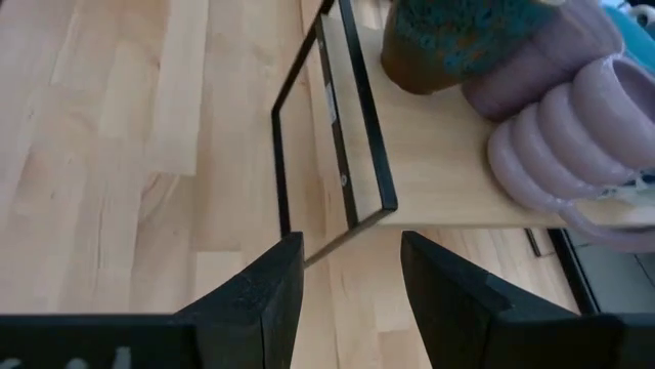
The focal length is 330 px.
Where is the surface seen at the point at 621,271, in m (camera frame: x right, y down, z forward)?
(0.468, 0.134, 0.516)

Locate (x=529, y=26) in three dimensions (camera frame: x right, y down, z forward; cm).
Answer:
(14.5, -11.3, 23.2)

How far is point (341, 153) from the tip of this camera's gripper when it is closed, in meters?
0.135

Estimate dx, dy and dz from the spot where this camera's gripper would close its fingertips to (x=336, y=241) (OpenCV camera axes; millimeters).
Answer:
(-2, 22, 134)

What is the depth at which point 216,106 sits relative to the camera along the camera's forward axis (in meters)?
0.384

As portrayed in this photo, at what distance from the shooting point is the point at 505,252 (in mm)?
466

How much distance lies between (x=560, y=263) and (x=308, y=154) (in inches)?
16.67

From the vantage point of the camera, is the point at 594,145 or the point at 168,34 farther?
the point at 168,34

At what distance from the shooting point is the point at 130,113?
0.338m

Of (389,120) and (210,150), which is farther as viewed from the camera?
(210,150)

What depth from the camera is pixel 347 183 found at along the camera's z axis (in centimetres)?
22.8

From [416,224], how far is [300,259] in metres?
0.168

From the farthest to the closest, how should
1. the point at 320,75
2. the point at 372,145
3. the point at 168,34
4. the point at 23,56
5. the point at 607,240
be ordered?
the point at 320,75 → the point at 168,34 → the point at 23,56 → the point at 607,240 → the point at 372,145

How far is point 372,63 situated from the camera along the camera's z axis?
0.990 feet

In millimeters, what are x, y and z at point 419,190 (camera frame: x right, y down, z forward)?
(73, 3, 256)

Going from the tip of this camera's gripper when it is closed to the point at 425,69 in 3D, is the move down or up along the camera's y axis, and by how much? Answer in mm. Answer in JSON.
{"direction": "up", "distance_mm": 113}

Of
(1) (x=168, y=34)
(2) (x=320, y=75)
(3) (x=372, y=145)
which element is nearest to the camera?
(3) (x=372, y=145)

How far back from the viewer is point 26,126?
0.961ft

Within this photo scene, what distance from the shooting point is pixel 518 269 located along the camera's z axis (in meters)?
0.461

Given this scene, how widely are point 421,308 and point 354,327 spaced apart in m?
0.268

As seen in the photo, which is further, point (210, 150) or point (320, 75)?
point (320, 75)

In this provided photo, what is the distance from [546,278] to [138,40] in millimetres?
624

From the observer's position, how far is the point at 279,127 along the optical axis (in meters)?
0.406

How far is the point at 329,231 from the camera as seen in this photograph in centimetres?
37.1

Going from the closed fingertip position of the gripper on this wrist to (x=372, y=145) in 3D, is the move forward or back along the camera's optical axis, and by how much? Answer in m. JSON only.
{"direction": "forward", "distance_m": 0.096}

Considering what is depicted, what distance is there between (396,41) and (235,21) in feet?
0.958

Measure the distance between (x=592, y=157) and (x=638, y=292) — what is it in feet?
1.491
